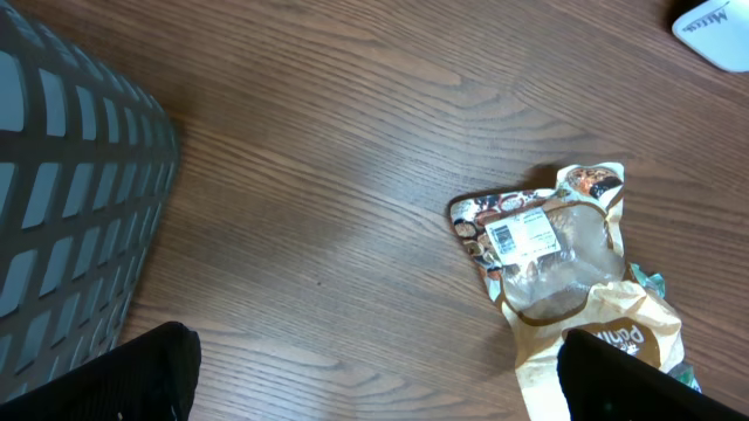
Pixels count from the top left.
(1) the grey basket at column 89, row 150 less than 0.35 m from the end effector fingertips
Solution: Yes
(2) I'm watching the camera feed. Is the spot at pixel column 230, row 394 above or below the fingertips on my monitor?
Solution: Below
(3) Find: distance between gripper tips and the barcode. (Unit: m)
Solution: 0.251 m
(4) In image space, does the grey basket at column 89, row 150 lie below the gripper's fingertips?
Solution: No
